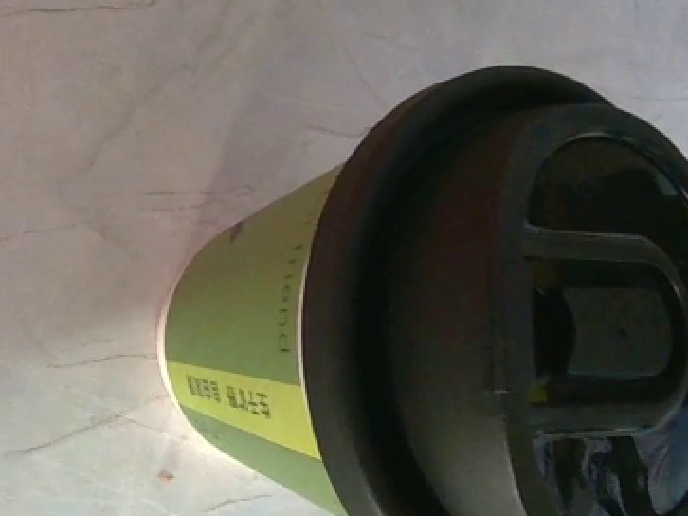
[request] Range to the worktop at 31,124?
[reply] About 18.5 cm
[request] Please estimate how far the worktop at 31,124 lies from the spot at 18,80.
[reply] About 1.1 cm
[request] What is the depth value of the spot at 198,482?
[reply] About 19.7 cm
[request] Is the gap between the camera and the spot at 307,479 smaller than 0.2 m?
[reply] Yep
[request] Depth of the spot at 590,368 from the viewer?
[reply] About 10.2 cm
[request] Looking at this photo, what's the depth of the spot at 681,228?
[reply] About 12.2 cm
